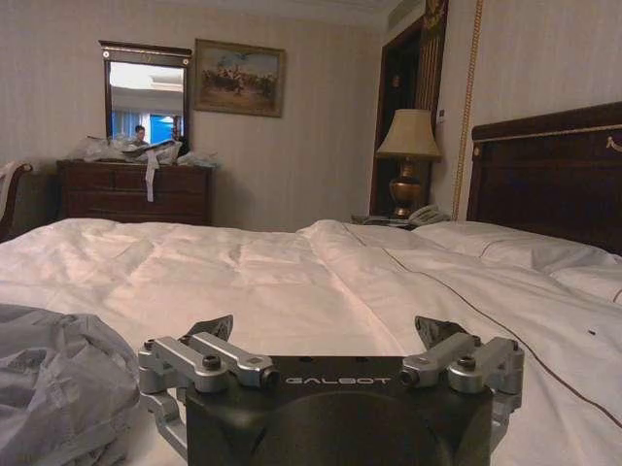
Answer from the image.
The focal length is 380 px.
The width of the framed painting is 0.81 m.
